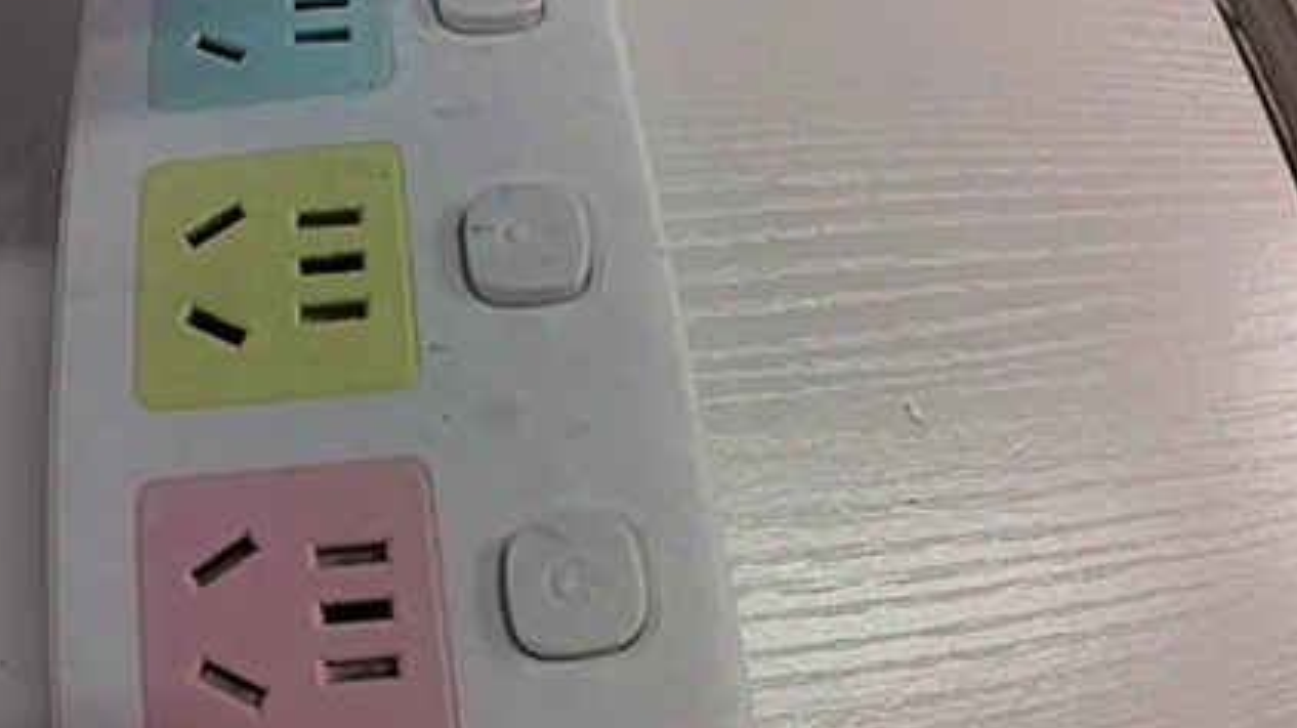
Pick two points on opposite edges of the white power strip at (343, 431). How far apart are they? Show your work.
Real span ≈ 7.5 cm
Opposite edges: (56, 474), (689, 381)
Span in the image = √((689 − 56)² + (474 − 381)²) = 640 px
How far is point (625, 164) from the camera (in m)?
0.132
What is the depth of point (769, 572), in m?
0.144
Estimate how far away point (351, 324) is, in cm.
12.2
